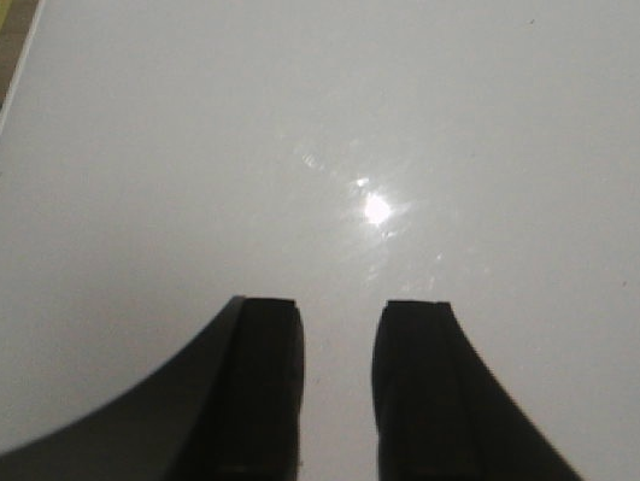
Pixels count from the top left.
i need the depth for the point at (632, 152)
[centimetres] Estimated at 41.8 centimetres.
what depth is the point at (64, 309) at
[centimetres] The point at (64, 309) sits about 44.1 centimetres away.
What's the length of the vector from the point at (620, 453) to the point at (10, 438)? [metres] Just about 0.378 metres.
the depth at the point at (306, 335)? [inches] The camera is 15.8 inches from the point at (306, 335).
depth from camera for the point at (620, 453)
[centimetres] Estimated at 34.0 centimetres.
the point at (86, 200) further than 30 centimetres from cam Yep
